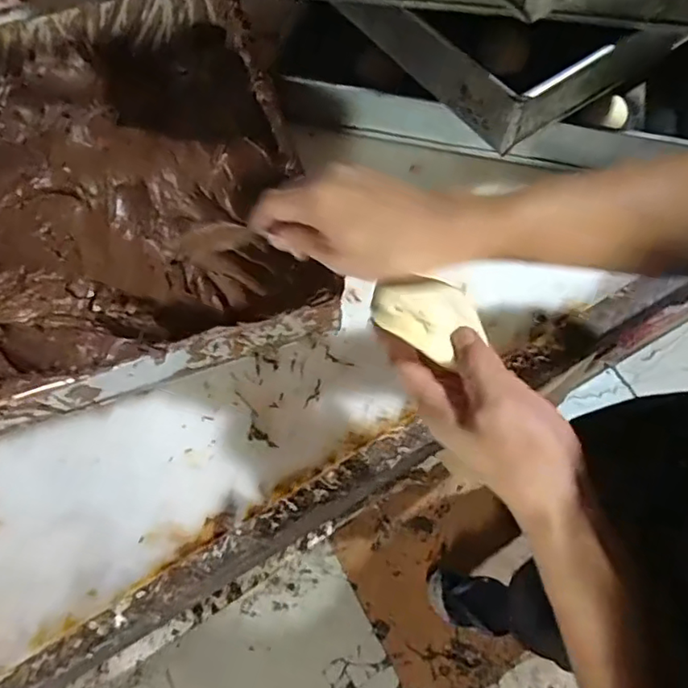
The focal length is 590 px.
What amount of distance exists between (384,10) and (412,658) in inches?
48.44

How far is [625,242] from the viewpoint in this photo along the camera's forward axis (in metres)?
0.344

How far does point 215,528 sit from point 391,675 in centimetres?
100.0

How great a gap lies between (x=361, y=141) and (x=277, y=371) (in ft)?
0.871

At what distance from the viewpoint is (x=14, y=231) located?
18.76 inches

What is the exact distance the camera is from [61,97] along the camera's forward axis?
63.3 centimetres

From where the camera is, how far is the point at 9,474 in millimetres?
473

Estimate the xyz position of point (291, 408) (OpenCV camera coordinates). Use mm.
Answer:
(-42, 49, 485)

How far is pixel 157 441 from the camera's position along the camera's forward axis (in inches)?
18.77

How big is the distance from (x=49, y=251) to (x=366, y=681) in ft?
3.735

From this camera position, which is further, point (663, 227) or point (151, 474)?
point (151, 474)

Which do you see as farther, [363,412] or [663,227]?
[363,412]

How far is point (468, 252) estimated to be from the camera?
35.2cm

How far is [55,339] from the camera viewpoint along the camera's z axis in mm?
444

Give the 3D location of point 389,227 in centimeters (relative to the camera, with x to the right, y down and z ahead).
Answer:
(2.7, -7.0, 34.3)

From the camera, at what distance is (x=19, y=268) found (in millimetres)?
455

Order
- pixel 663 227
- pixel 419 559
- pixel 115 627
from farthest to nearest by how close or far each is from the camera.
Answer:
pixel 419 559, pixel 115 627, pixel 663 227

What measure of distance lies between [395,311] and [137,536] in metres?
0.260

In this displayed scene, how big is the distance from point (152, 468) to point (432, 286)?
0.857 feet

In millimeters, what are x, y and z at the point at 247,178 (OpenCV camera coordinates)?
(-85, -151, 524)

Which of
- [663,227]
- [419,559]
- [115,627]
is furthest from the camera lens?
[419,559]

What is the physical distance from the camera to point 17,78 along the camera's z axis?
0.615 metres

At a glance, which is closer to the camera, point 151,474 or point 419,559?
point 151,474
